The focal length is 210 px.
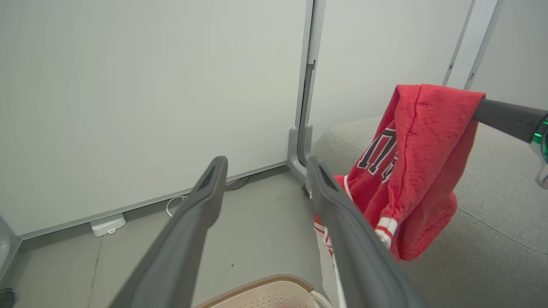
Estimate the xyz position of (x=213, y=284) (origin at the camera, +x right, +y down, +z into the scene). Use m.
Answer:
(-0.157, 0.355, 0.533)

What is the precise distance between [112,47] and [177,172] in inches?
15.42

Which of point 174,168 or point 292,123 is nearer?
point 174,168

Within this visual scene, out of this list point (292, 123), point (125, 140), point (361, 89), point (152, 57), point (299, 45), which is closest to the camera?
point (152, 57)

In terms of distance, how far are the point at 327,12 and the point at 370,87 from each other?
0.436 metres

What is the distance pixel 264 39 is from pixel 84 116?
0.538 meters

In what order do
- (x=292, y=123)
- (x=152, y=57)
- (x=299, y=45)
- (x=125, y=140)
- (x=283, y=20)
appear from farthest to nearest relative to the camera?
1. (x=292, y=123)
2. (x=299, y=45)
3. (x=283, y=20)
4. (x=125, y=140)
5. (x=152, y=57)

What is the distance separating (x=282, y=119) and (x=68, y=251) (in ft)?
2.648

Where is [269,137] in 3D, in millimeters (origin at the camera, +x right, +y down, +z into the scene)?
(-19, -41, 829)

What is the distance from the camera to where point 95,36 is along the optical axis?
17.82 inches

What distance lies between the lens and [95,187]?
587mm

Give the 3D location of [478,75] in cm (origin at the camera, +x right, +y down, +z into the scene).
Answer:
(119.7, -42.4, 117.4)

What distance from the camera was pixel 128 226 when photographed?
68.4cm

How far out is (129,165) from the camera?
0.610 m

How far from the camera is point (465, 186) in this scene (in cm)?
36.0

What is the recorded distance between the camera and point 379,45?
89.8 centimetres

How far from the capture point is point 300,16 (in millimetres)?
677

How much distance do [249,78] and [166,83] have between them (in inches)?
9.83

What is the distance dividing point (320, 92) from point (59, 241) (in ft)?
3.386

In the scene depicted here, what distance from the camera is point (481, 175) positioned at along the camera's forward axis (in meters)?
0.375

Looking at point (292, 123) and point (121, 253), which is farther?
point (292, 123)

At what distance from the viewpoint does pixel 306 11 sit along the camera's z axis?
2.225 feet

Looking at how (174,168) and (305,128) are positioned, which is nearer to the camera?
(174,168)
